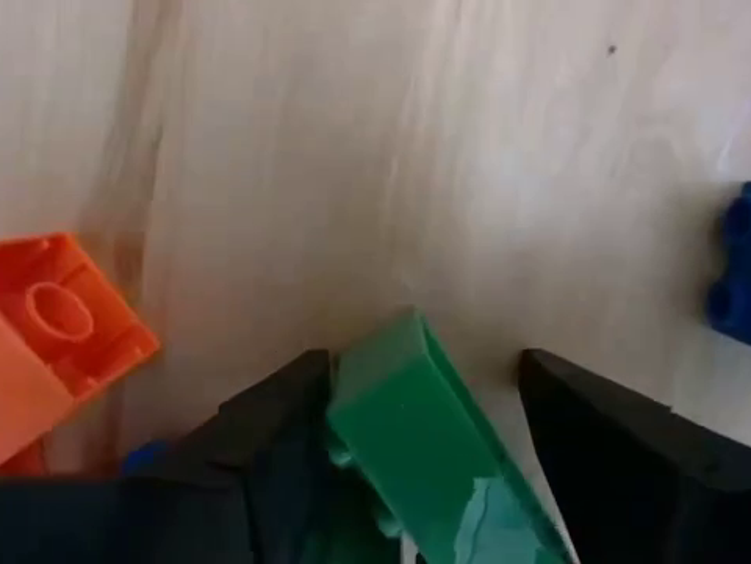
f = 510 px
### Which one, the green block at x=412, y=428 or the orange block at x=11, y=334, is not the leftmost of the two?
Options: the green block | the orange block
the green block

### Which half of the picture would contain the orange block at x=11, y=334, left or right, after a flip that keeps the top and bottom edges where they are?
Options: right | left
right

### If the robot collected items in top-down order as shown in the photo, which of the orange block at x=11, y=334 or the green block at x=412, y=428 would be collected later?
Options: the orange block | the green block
the green block

